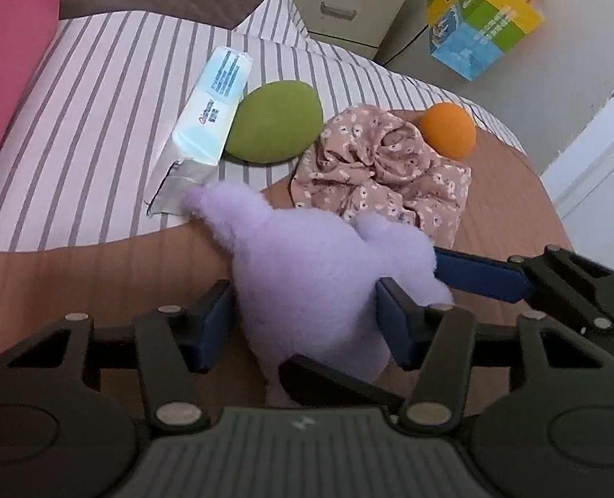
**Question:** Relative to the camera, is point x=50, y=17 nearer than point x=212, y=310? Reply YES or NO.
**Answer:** NO

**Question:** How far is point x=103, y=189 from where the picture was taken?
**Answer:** 0.173 meters

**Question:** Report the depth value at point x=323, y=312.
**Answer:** 0.138 meters

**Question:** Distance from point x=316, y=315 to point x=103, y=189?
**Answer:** 0.110 meters

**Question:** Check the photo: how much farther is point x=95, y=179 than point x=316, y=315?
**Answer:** 0.036 meters

